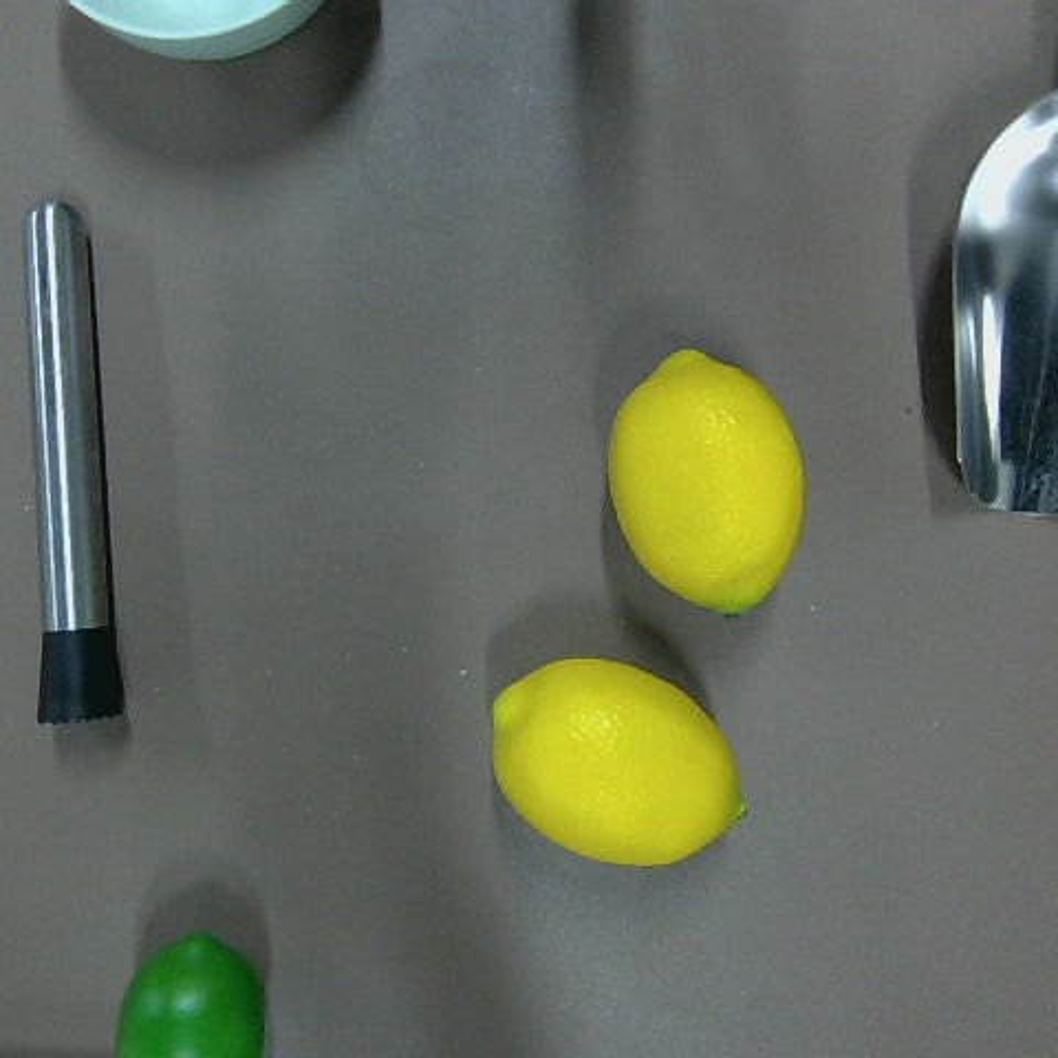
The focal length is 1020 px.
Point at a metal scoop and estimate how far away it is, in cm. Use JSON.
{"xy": [1021, 265], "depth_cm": 36.2}
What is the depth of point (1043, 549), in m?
0.38
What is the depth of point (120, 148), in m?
0.42
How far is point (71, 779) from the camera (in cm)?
41.2
